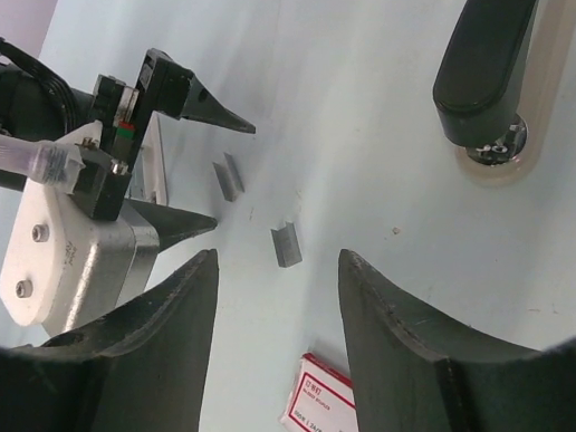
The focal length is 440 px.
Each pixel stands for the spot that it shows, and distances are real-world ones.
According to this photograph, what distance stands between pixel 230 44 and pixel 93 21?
0.937 ft

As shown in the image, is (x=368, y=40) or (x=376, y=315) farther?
(x=368, y=40)

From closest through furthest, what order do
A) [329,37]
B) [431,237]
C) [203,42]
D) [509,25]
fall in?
[509,25] < [431,237] < [329,37] < [203,42]

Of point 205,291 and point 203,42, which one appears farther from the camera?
point 203,42

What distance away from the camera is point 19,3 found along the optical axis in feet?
1.95

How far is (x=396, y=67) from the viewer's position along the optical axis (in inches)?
10.16

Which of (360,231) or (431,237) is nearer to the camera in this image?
(431,237)

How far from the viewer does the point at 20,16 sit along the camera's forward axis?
23.60 inches

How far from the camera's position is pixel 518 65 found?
16.5 centimetres

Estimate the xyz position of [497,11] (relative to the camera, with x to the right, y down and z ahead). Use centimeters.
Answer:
(8.3, -8.1, 17.2)

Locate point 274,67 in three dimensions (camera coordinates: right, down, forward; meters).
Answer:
(-0.010, -0.110, 0.322)

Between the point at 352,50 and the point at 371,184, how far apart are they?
0.09 metres

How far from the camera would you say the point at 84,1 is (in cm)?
57.1

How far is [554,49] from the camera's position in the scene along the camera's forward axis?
207 mm

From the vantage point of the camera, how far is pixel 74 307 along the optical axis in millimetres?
132

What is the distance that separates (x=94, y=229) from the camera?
130mm

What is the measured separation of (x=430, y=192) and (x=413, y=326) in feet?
0.52

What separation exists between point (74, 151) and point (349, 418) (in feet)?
0.58

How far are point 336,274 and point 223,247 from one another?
96 mm

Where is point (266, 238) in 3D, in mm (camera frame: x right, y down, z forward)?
(-15, 15, 291)

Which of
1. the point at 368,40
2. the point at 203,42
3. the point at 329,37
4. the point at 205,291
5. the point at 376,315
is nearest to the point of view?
the point at 376,315

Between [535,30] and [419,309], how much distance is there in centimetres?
14.0

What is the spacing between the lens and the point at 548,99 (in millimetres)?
205
